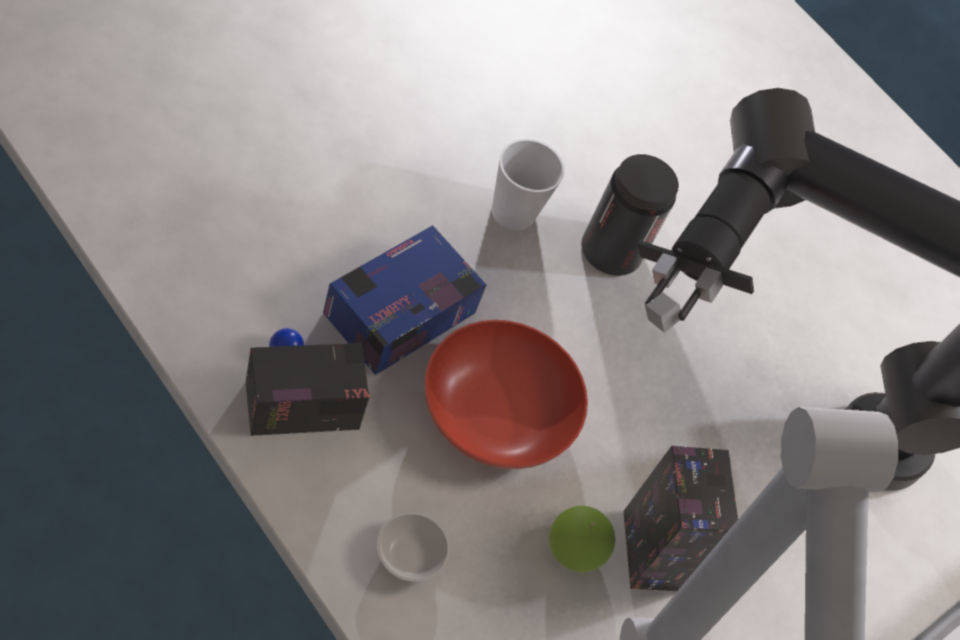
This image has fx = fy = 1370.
For the log: distance between the cup at (529, 173) and the cube at (663, 312)? Measure in m. -> 0.39 meters
How far into the scene is the cup at (529, 173), counting from the camera? Measure in m. -> 1.72 meters
Compute the depth of the box at (678, 516) in camera coordinates. Measure in m. -> 1.37 meters
How far does the box at (678, 516) sit from the bowl at (505, 394)? Measure in m. -> 0.30 meters
